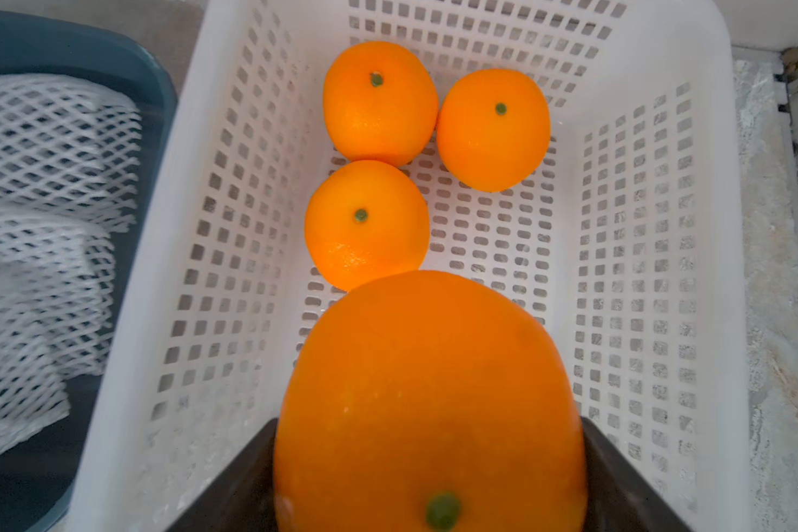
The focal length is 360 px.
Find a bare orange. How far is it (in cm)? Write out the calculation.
Pixel: (378, 91)
Edges: (323, 95), (437, 109)
Size in pixels = √((437 − 323)² + (109 − 95)²) = 115 px
Real size ≈ 7.1 cm
Depth = focal length × real size ÷ size in pixels = 360 × 7.1 ÷ 115 = 22.2 cm
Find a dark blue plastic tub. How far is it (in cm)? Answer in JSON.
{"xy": [13, 494], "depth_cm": 19.7}
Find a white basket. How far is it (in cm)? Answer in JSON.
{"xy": [608, 242], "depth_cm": 23.7}
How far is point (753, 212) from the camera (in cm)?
30.7
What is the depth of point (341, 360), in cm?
7.2
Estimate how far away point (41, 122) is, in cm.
20.6
